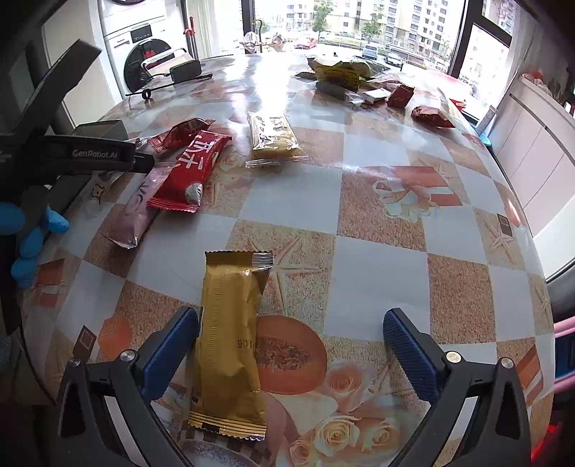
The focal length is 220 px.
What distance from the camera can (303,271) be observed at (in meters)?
0.124

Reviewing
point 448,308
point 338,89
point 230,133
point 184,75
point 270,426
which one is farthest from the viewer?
point 184,75

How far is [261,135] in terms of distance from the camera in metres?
0.168

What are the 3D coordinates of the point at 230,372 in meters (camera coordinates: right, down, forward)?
(-0.026, 0.055, 0.083)

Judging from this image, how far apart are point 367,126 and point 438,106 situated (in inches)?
9.51

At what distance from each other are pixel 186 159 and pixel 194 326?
0.121m

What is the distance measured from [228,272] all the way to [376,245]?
0.090 m

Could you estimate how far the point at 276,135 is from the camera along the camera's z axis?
169 mm

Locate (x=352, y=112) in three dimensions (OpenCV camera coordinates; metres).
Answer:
(0.076, -0.162, 0.226)

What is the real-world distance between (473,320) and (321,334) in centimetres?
10.7

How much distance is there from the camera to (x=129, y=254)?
12.9 cm

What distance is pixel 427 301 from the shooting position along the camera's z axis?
113mm

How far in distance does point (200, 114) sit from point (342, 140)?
0.182 meters

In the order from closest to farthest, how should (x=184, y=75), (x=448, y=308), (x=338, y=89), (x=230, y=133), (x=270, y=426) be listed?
1. (x=270, y=426)
2. (x=448, y=308)
3. (x=230, y=133)
4. (x=338, y=89)
5. (x=184, y=75)

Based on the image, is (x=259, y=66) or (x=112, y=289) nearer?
(x=112, y=289)

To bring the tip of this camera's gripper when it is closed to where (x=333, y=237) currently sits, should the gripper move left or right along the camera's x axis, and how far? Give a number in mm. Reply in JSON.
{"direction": "right", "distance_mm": 26}

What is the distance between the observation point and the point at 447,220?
0.475 feet

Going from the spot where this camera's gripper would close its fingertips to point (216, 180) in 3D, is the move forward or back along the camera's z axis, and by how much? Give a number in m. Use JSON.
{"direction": "forward", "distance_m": 0.033}

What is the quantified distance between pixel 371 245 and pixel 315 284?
45mm

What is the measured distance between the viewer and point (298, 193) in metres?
0.154

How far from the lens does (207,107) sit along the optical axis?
9.38 inches

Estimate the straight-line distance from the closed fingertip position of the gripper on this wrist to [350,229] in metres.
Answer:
0.061

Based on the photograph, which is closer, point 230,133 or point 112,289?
point 112,289

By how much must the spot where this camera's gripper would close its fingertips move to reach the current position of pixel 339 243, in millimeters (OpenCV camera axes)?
(30, -38, 4)

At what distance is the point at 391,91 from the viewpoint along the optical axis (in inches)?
11.59

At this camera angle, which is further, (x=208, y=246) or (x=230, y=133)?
(x=230, y=133)

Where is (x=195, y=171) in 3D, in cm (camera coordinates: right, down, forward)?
(-6.9, -5.5, 14.6)
